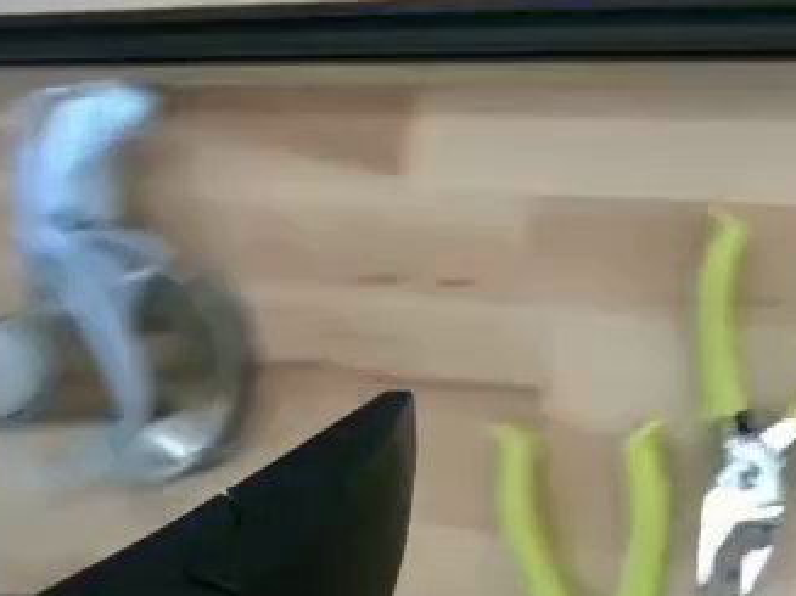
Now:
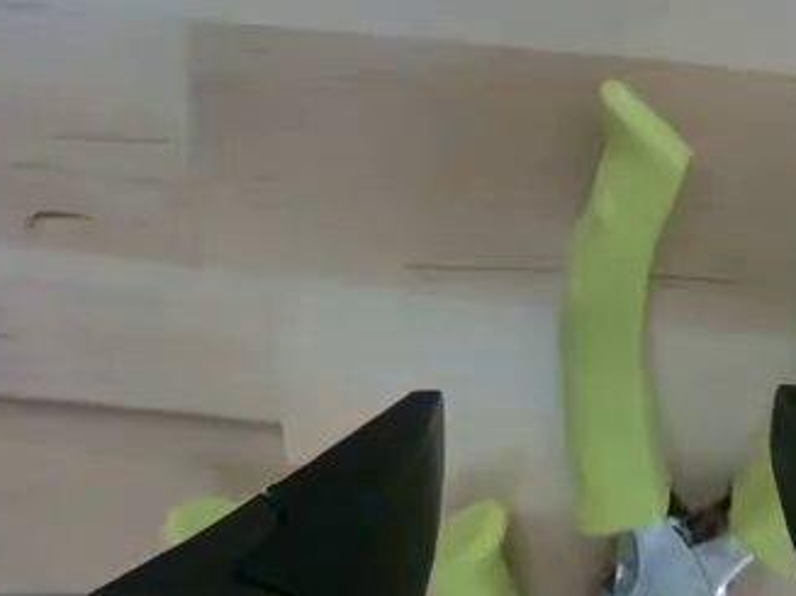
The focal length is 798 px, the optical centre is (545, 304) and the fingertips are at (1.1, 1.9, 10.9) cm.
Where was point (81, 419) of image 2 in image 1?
[440, 390]
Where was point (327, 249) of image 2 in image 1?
[578, 293]
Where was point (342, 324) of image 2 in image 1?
[580, 331]
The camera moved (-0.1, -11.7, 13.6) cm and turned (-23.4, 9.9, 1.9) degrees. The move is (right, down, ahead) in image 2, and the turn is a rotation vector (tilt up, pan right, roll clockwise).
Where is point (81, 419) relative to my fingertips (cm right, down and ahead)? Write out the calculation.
In image 1: (440, 390)
Lens distortion: small
Corrected for the turn = (440, 390) rotated by (23.4, -9.9, -1.9) degrees = (283, 58)
Disparity in y = 58 - 419 = -361 px
Pixels from centre = 58 - 304 = -246 px
Depth = (focal length × move down - pixels from centre × move ahead) / disparity = (798 × (-11.7) - (-246) × 13.6) / (-361) = (-9336.6 - (-3345.6)) / (-361) = -5991 / (-361) = 16.6 cm
Right of the camera = (x - centre x) × depth / focal length = (81 - 545) × 16.6 / 798 = -9.7 cm
Down from the camera = (y - centre y) × depth / focal length = (419 - 304) × 16.6 / 798 = 2.4 cm
From the fingertips = (right, down, depth) - fingertips = (-9.7, 2.4, 16.6) - (1.1, 1.9, 10.9) = (-10.8, 0.5, 5.7) cm
Between the fingers? no
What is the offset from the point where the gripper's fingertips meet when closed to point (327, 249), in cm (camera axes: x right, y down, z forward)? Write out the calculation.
In image 1: (578, 293)
Lens distortion: small
Corrected for the turn = (578, 293) rotated by (23.4, -9.9, -1.9) degrees = (428, -56)
Disparity in y = -56 - 249 = -305 px
Pixels from centre = -56 - 304 = -360 px
Depth = (focal length × move down - pixels from centre × move ahead) / disparity = (798 × (-11.7) - (-360) × 13.6) / (-305) = (-9336.6 - (-4896)) / (-305) = -4440.6 / (-305) = 14.6 cm
Right of the camera = (x - centre x) × depth / focal length = (327 - 545) × 14.6 / 798 = -4.0 cm
Down from the camera = (y - centre y) × depth / focal length = (249 - 304) × 14.6 / 798 = -1.0 cm
From the fingertips = (right, down, depth) - fingertips = (-4.0, -1.0, 14.6) - (1.1, 1.9, 10.9) = (-5.1, -2.9, 3.7) cm
Between the fingers? no
